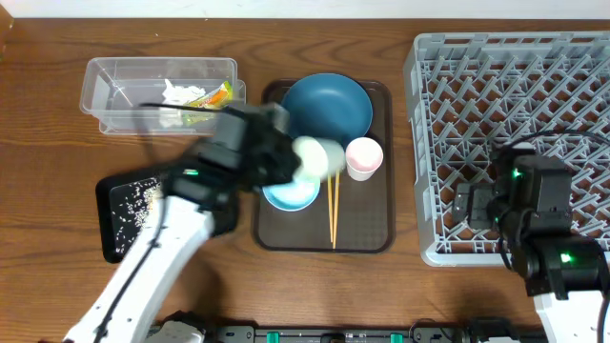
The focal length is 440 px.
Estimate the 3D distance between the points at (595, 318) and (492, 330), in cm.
26.1
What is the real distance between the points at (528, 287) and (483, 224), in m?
0.156
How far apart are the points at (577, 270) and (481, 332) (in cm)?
26.5
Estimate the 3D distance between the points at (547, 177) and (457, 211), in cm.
19.1
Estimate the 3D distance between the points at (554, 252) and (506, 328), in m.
0.276
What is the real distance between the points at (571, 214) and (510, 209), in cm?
8.3
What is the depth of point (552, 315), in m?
0.459
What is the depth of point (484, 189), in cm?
62.9
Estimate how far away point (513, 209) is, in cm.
58.0
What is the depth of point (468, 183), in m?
0.650
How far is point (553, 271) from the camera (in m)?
0.459
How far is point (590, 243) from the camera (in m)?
0.473
